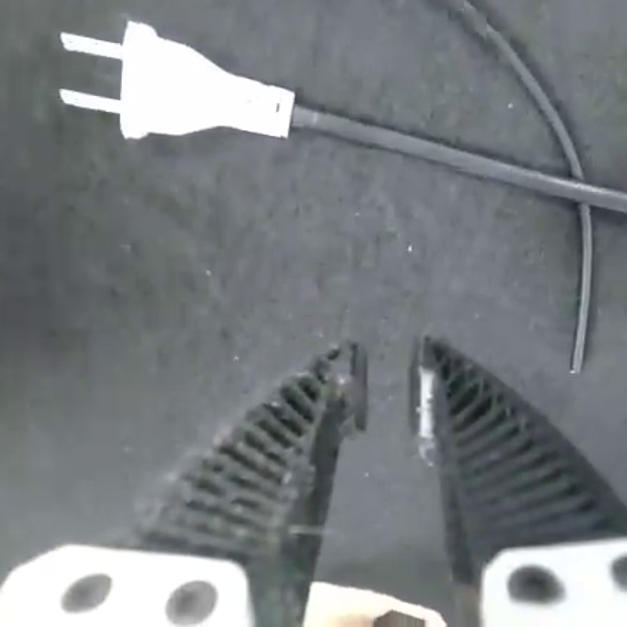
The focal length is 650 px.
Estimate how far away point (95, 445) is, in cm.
20.4
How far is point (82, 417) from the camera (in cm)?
20.0
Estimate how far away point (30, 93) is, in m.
0.16
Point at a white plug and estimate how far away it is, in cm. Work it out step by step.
Location: (175, 93)
Endpoints: (177, 43), (177, 135)
Apparent size = 135 - 43 = 92 px
Real size ≈ 2.2 cm
Distance = focal length * real size / apparent size = 650 * 2.2 / 92 = 15.5 cm
